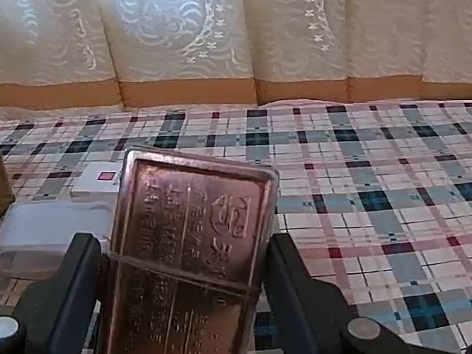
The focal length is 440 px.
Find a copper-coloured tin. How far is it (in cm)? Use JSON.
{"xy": [172, 345], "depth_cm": 10.8}
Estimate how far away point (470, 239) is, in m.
0.232
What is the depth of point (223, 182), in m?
0.115
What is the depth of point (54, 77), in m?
0.477
